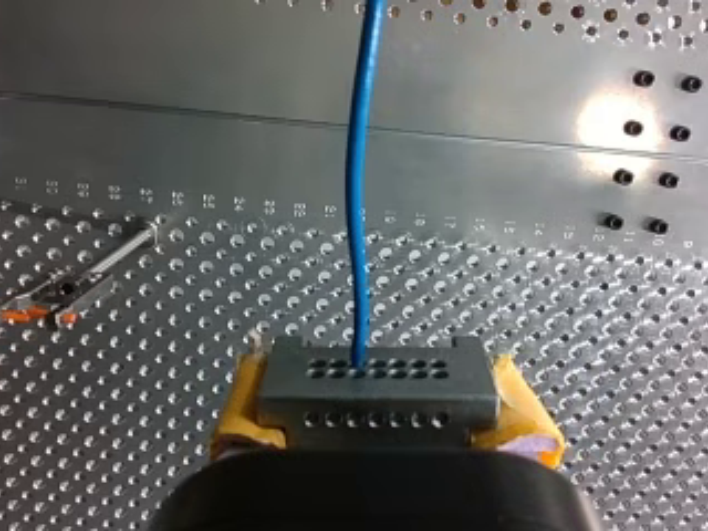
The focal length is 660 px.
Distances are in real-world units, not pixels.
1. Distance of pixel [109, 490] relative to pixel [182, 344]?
Straight line: 13.4 centimetres.
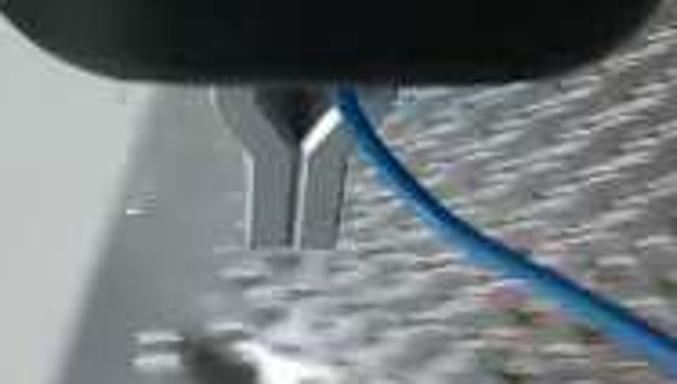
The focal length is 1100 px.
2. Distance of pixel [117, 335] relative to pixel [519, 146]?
Straight line: 15.2 centimetres.
